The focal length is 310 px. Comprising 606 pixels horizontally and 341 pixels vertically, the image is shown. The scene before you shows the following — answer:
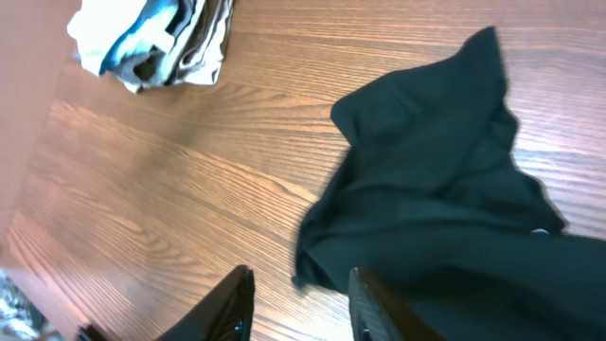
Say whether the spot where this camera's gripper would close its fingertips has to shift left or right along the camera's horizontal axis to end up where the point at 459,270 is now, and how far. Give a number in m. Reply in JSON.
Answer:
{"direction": "right", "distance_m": 0.155}

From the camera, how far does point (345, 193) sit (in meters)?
0.361

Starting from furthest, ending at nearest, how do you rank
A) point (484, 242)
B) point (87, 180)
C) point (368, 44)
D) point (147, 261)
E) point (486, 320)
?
point (87, 180)
point (147, 261)
point (368, 44)
point (484, 242)
point (486, 320)

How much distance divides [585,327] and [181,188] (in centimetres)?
51.7

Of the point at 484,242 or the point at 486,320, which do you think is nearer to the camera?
the point at 486,320

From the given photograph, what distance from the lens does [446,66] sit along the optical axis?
0.345 meters

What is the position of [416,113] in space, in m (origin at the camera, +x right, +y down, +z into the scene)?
(0.132, -0.064, 0.350)

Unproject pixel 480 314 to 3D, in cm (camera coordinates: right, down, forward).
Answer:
(15.9, 12.8, 26.9)

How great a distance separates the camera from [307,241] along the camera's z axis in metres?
0.367

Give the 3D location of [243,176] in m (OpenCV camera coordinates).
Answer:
(-0.084, 0.011, 0.460)

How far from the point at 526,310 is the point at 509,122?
179 millimetres

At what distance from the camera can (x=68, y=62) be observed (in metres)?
0.754

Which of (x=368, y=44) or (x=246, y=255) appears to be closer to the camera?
(x=368, y=44)

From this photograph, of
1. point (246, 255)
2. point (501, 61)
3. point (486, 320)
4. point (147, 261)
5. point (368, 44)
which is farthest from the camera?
point (147, 261)

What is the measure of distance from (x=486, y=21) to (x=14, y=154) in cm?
104.0

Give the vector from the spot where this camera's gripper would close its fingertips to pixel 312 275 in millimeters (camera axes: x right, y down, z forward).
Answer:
(16, 97, 286)

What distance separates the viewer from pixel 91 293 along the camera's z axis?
57.5 centimetres

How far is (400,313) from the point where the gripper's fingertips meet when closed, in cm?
3.8

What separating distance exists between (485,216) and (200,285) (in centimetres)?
39.4

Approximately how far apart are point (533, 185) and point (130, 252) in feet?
1.970

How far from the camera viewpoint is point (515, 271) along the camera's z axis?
0.279 metres

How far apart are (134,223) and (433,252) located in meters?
0.496

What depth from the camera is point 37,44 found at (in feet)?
2.388

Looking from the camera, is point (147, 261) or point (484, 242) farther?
point (147, 261)

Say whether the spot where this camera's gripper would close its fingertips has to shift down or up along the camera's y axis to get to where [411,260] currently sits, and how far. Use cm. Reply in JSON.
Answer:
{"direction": "down", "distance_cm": 5.8}

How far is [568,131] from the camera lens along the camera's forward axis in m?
0.297

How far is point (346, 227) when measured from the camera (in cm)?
34.6
